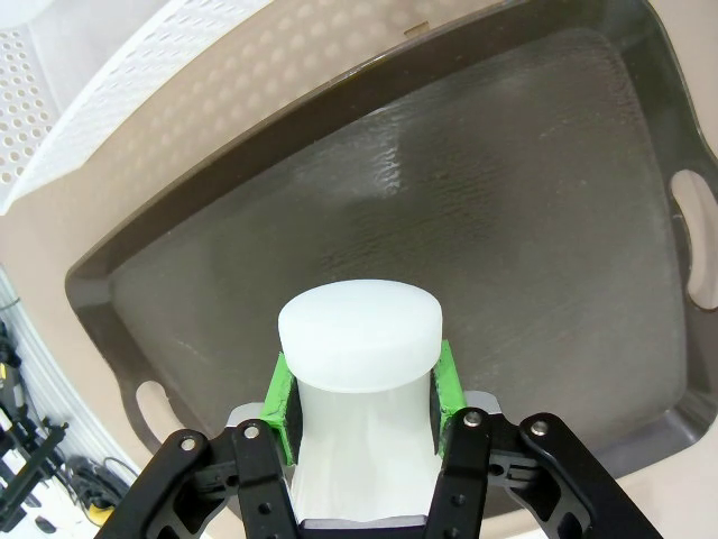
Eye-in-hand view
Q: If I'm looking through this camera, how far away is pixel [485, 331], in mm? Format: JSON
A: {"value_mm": 219}
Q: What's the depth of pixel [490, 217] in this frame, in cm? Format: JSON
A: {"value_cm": 19.4}
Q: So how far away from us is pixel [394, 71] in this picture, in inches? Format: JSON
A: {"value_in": 6.2}
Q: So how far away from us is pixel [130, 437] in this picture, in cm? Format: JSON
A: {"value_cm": 33.9}
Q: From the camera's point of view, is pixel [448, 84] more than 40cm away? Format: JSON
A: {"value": false}
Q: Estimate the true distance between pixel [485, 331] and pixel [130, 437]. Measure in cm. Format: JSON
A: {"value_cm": 34.5}
